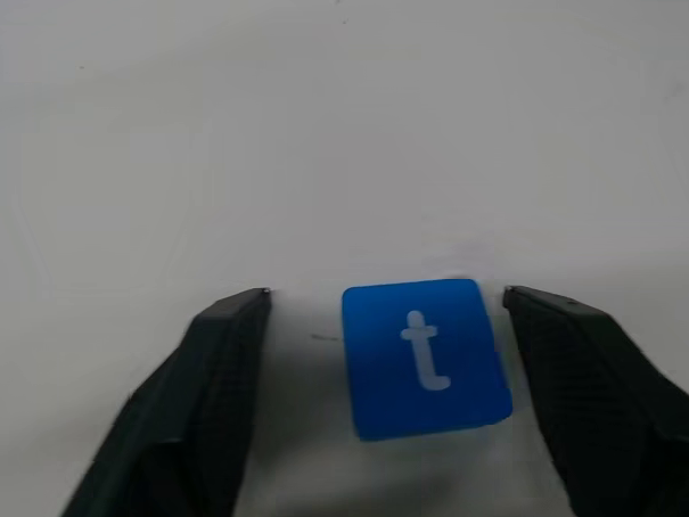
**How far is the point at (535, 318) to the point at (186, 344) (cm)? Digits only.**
6.4

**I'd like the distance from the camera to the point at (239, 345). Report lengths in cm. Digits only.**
7.7

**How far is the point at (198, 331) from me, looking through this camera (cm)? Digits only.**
7.4

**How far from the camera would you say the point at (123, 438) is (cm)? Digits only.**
6.1

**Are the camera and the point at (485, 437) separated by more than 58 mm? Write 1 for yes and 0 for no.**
1

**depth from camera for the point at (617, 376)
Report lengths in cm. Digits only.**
6.5

